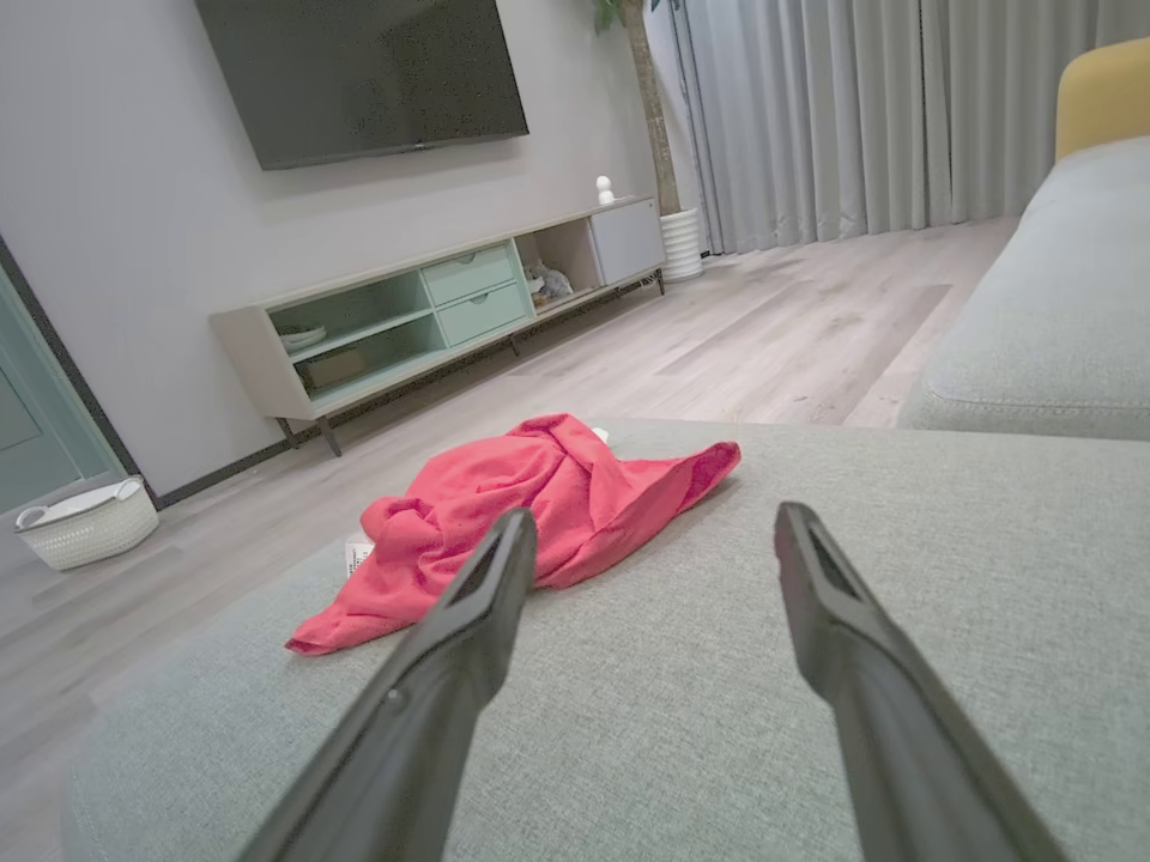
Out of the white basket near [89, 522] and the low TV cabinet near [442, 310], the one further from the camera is the low TV cabinet.
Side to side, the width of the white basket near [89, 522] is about 19.9 cm.
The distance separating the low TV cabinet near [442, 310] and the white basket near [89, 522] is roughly 120.8 cm.
